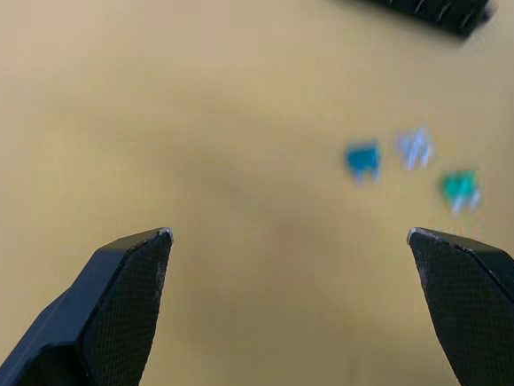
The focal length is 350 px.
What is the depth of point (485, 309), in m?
0.07
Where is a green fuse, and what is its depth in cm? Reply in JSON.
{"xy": [459, 186], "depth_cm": 19.0}
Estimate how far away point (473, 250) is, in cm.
7.4
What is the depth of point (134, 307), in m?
0.07
